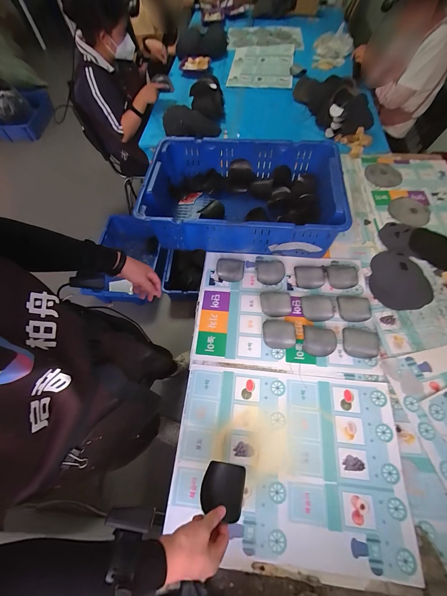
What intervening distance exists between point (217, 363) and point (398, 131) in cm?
192.6

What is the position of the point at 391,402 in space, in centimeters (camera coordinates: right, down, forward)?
(44.7, 27.8, 65.8)

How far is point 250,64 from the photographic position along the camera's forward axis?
5.659 feet

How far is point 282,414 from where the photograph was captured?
64.7 centimetres

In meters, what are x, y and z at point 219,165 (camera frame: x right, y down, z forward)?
(-0.019, -0.565, 1.052)

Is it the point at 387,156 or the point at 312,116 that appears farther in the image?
the point at 312,116

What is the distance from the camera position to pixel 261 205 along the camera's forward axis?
3.179 ft

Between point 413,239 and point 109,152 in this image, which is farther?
point 109,152

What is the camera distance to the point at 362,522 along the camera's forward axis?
54.3 centimetres

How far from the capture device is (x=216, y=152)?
100.8cm

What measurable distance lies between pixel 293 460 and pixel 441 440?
1.226 ft

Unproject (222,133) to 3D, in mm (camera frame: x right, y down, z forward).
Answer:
(-5, -865, 1295)

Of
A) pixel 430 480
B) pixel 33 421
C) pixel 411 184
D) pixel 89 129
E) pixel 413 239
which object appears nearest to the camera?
pixel 33 421

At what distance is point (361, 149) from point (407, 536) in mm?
1399

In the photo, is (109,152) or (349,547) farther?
(109,152)

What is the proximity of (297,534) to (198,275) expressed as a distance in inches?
49.22

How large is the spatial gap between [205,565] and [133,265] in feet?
1.937

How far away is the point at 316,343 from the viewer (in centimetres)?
70.5

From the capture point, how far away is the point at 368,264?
881mm

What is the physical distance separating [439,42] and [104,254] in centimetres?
210.7

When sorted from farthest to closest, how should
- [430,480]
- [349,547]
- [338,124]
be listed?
[338,124] > [430,480] > [349,547]

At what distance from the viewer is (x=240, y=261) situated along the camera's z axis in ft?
2.775

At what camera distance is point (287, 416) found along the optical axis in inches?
25.33
